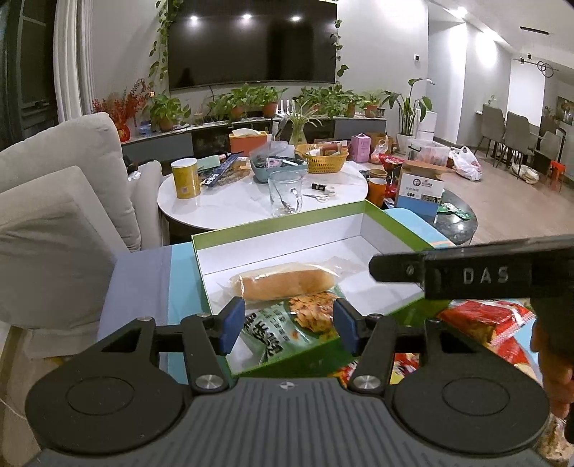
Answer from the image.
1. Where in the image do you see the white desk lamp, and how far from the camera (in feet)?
There isn't a white desk lamp in this view.
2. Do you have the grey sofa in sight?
yep
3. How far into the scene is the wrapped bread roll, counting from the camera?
1 ft
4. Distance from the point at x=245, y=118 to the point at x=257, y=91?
1 ft
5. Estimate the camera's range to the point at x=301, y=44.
7 ft
